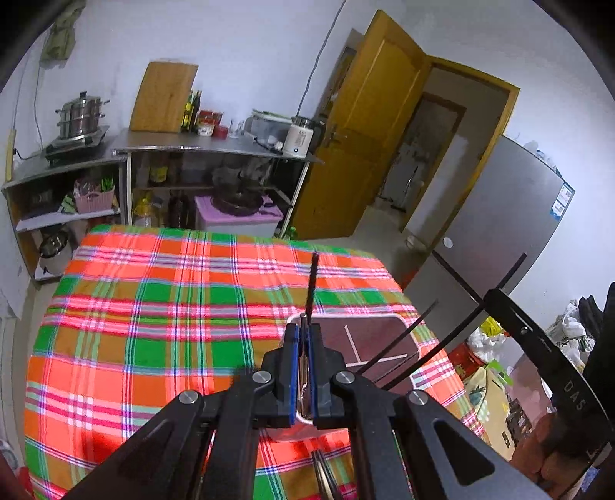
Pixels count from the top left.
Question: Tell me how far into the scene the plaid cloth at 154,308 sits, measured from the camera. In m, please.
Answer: 0.294 m.

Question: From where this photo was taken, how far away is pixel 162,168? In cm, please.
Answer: 111.1 cm.

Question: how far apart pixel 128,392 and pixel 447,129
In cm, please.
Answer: 372.6 cm.

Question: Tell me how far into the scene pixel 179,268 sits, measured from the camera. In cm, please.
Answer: 38.4 cm.

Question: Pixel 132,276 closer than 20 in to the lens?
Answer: Yes.

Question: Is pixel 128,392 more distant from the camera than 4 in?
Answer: Yes.

